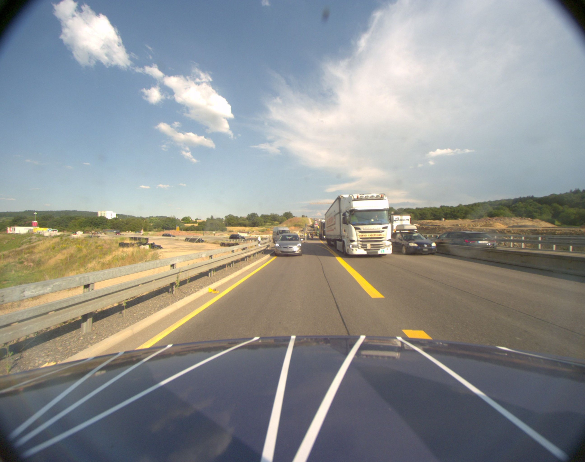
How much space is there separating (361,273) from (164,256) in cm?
2116

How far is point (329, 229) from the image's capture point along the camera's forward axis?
22.5 metres

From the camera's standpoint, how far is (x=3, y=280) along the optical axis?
35235mm

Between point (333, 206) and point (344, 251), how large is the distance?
5.95 m

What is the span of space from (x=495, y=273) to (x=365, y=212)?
5.93 m

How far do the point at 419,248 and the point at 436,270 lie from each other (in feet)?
16.1

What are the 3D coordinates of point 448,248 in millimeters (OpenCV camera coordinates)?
(9346, 908, 12382)

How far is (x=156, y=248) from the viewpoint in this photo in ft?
114

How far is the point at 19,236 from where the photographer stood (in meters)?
69.1

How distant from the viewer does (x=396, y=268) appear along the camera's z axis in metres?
8.85

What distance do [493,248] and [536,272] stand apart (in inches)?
127

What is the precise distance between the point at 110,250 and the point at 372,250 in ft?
129

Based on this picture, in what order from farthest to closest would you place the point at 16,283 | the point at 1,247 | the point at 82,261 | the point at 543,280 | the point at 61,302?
the point at 1,247, the point at 82,261, the point at 16,283, the point at 543,280, the point at 61,302

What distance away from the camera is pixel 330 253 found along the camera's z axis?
15007 millimetres

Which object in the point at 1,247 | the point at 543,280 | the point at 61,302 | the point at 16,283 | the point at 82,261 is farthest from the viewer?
the point at 1,247

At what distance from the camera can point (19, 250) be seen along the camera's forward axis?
5593cm

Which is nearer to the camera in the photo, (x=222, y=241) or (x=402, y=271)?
(x=402, y=271)

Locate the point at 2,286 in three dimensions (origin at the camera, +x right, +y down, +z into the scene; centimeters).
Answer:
(-4544, 829, 3206)

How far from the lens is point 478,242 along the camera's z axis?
440 inches

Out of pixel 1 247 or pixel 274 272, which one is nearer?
pixel 274 272

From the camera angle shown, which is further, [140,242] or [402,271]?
[140,242]

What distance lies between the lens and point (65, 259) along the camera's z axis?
43794mm

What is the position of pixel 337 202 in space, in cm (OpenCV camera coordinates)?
(328, -236, 1554)
